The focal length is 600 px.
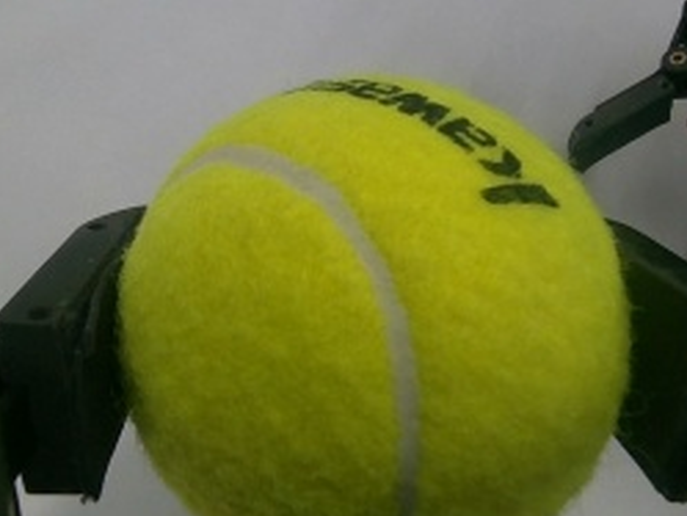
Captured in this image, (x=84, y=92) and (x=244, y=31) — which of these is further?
(x=244, y=31)

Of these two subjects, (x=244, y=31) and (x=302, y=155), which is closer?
(x=302, y=155)

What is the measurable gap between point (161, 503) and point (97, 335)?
4.44 inches

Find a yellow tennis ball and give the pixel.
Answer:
(376, 324)

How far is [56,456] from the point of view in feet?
0.230

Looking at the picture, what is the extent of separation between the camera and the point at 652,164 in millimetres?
306

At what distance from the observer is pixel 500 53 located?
0.938ft

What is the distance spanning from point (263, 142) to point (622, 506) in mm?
239

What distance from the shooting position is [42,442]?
70mm

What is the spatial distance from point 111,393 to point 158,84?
155 millimetres

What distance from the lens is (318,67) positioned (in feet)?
0.788

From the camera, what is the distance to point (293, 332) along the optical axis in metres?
0.050

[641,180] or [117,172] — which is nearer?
[117,172]

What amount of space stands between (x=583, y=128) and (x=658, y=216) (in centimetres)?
9.9

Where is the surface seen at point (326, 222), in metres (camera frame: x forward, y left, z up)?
(0.049, 0.001, 0.003)

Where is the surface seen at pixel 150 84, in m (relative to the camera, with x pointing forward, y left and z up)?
(0.206, 0.069, 0.062)

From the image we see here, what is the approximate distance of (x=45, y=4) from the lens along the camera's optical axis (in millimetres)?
198

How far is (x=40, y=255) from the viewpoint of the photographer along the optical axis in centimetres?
17.4
